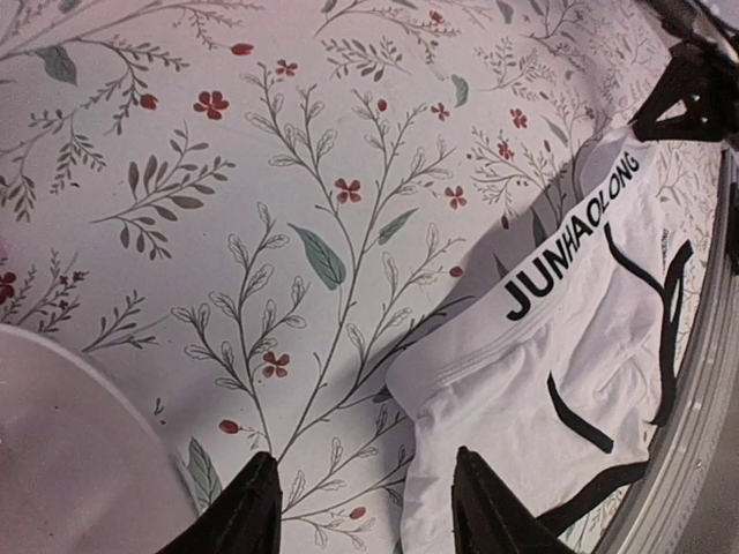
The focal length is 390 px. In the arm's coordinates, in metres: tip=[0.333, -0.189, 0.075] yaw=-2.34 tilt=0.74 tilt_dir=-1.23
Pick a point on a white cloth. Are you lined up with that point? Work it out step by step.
White cloth: at (468, 383)
Spot straight below the gripper: (306, 424)
Gap right in the picture ≈ 0.063 m
Gap up in the picture ≈ 0.017 m
Picture right, in the arm's axes = (cos(yaw), sin(yaw)) = (cos(-2.34), sin(-2.34)) = (-0.696, -0.718)
Picture up, in the arm's axes = (-sin(yaw), cos(yaw)) = (0.718, -0.696)
Move = gap right × picture right + gap up × picture up = 0.063 × (-0.696, -0.718) + 0.017 × (0.718, -0.696) = (-0.032, -0.057) m
Target = tip + move = (0.333, -0.189) + (-0.032, -0.057) = (0.301, -0.246) m
Distance to move = √((-0.032)² + (-0.057)²) = 0.065 m
Lined up (within 0.02 m)? 0.065 ≥ 0.02, so no
